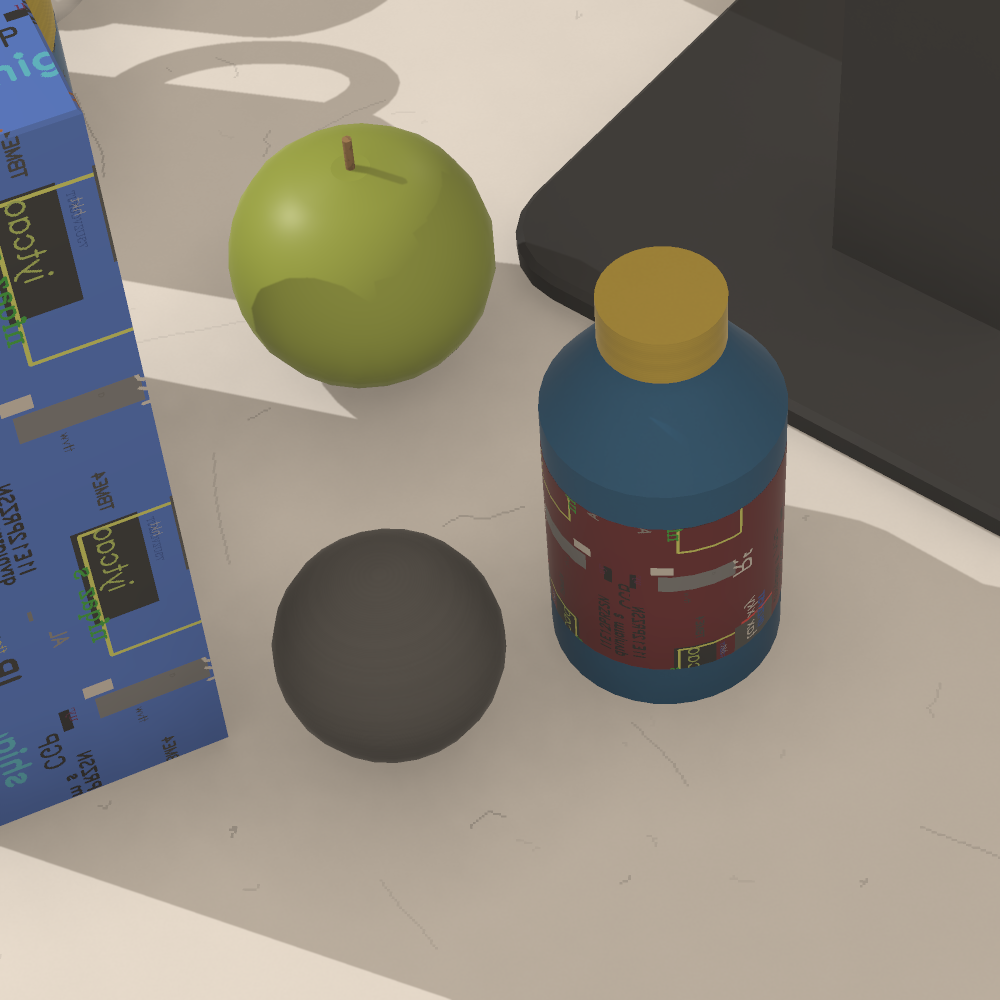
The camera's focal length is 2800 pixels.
The point at x=699, y=70: how much farther than the point at x=968, y=134? Use a full sentence.
Taking the point at x=968, y=134 as the reference, the point at x=699, y=70 is farther away by 115mm.

At what distance from the camera does the bottle at pixel x=664, y=485 appear? Use a full sentence.
Relative to the camera, the bottle at pixel x=664, y=485 sits at a depth of 635mm.

Which is nearer to us in this shot, the point at x=843, y=472 or the point at x=584, y=469? Use a full sentence.
Checking the point at x=843, y=472 against the point at x=584, y=469, the one with less depth is the point at x=584, y=469.

